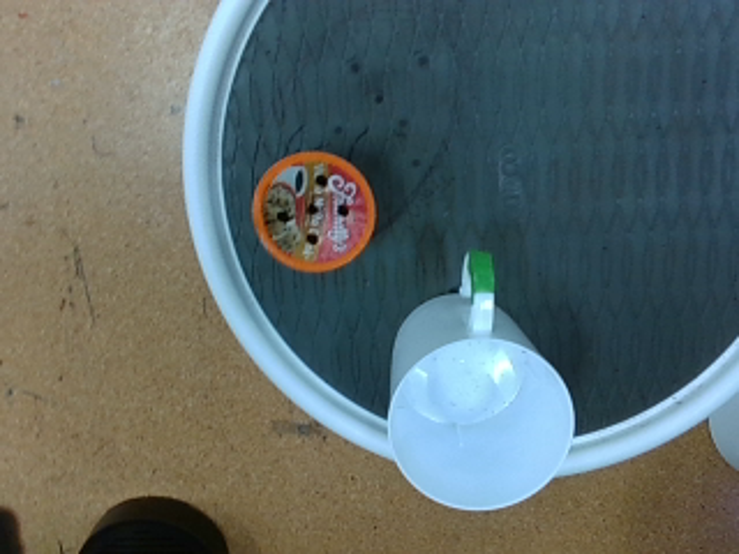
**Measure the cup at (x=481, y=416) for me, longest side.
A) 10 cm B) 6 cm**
A) 10 cm

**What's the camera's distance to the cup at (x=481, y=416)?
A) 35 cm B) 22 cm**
A) 35 cm

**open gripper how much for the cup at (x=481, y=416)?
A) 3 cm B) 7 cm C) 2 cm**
B) 7 cm

